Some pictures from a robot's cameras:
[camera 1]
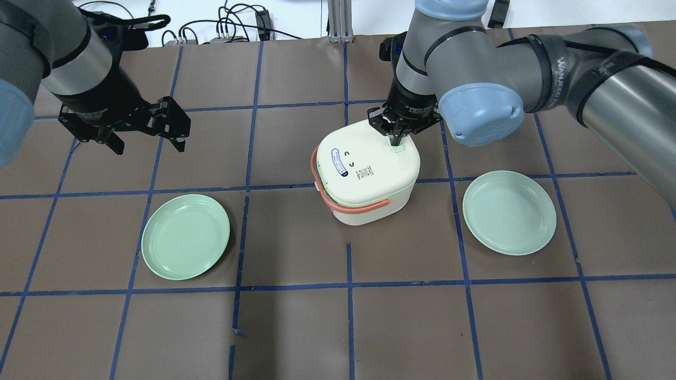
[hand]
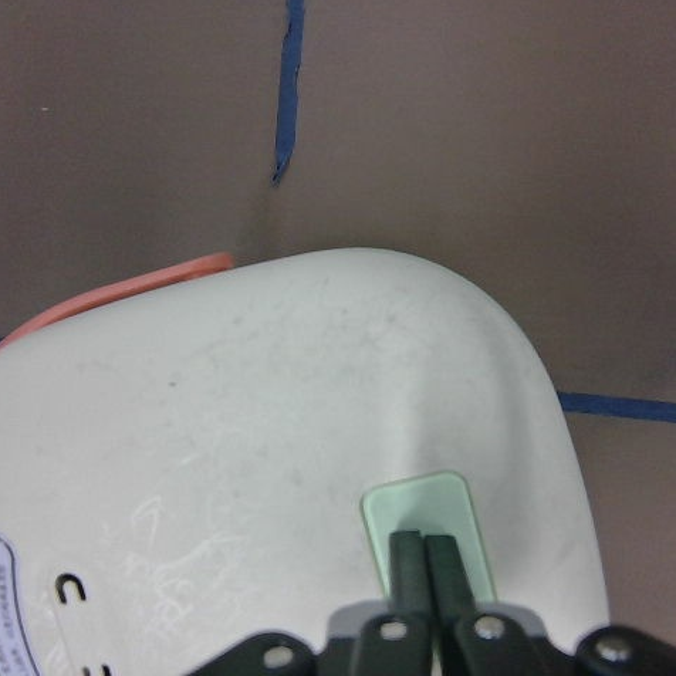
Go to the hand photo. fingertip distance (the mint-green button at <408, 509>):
0.7 in
